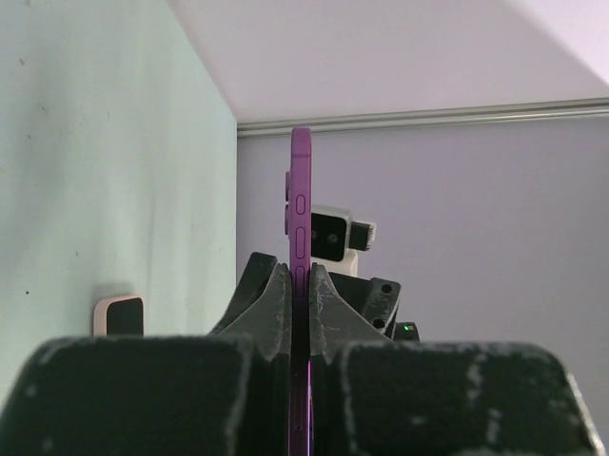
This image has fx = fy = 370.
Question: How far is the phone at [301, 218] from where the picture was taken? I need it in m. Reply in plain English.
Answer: I'd estimate 0.122 m.

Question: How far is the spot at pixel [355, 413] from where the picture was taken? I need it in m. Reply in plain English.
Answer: I'd estimate 0.031 m.

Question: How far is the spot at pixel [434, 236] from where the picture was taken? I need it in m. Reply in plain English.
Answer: I'd estimate 0.833 m.

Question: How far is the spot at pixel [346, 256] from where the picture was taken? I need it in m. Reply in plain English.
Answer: I'd estimate 0.317 m.

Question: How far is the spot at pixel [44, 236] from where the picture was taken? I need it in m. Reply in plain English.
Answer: I'd estimate 0.288 m.

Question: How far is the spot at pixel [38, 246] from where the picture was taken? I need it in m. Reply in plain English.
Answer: I'd estimate 0.281 m.

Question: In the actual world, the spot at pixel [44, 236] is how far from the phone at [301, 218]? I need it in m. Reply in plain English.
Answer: They're about 0.261 m apart.

